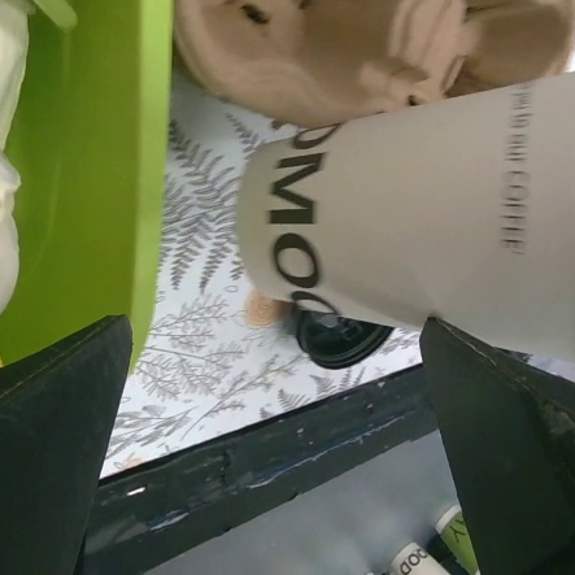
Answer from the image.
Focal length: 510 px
| fingers to the green tray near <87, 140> forward along the approach axis | 49 millimetres |
| fingers to the brown pulp cup carrier forward along the approach axis | 122 millimetres |
| the lidless white paper cup near <531, 214> distance from viewpoint | 115 millimetres |
| sideways alignment to the green tray | 59 millimetres left |
